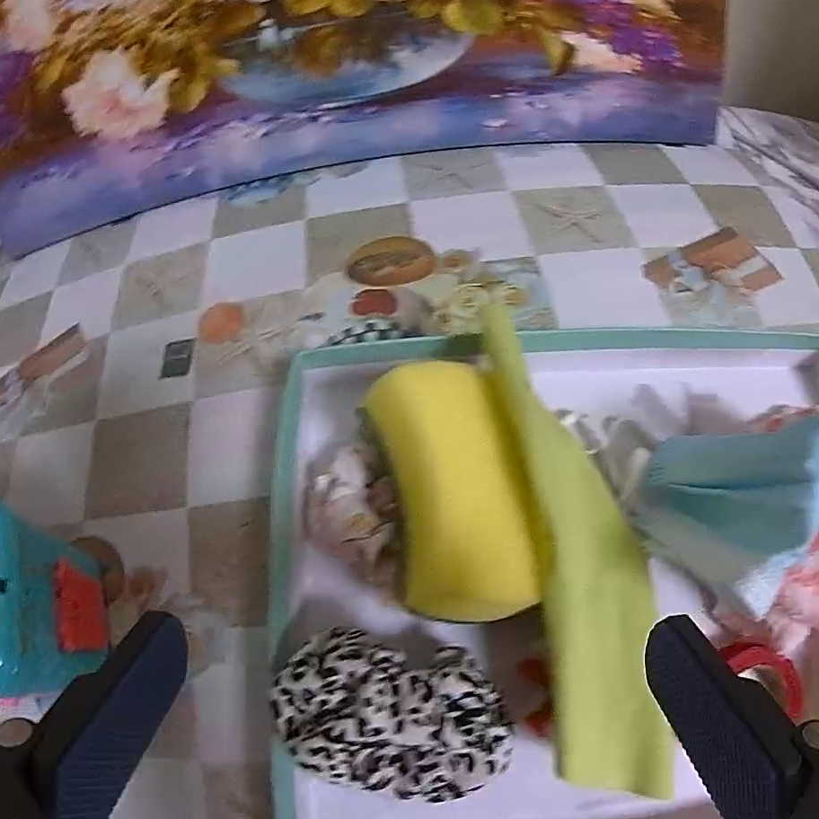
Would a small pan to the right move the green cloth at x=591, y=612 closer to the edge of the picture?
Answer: No
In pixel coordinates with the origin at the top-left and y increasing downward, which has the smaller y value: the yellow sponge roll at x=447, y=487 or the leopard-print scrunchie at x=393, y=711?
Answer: The yellow sponge roll
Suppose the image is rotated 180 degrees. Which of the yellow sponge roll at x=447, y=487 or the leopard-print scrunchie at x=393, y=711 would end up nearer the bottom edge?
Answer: The yellow sponge roll
